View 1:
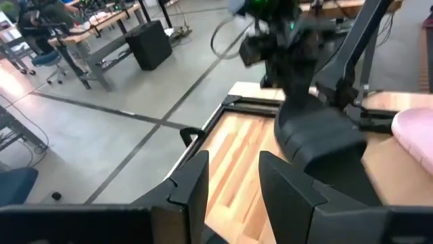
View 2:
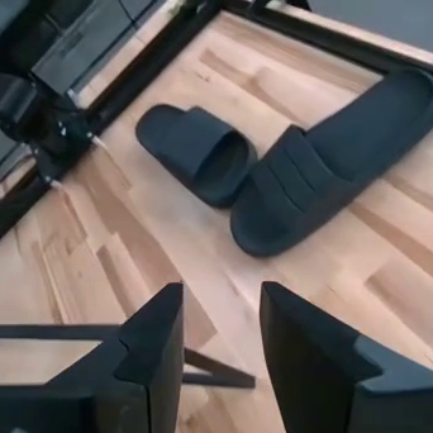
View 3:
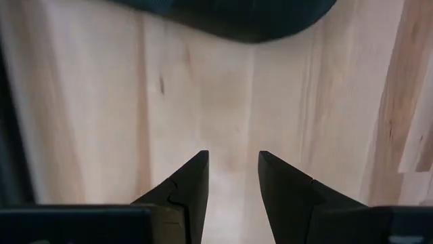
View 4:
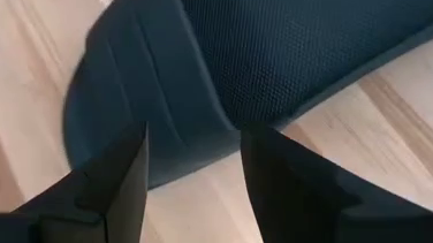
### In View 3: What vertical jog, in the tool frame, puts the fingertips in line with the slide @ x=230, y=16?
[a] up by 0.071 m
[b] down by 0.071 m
a

